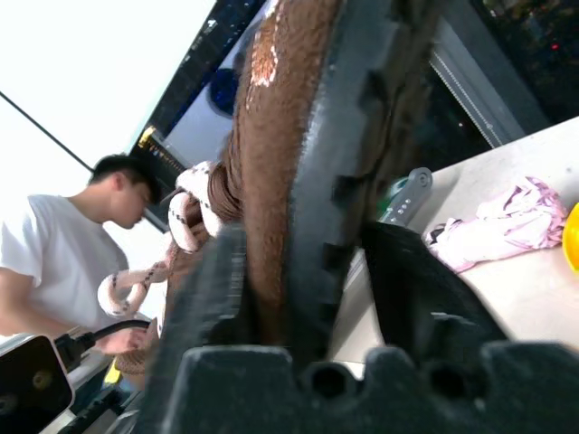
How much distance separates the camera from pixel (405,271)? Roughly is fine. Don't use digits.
Seven centimetres

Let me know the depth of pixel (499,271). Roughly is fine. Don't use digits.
Thirty-seven centimetres

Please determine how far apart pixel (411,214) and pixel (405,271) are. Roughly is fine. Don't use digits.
Fifty centimetres

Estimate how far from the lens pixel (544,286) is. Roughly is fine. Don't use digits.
Thirty-two centimetres

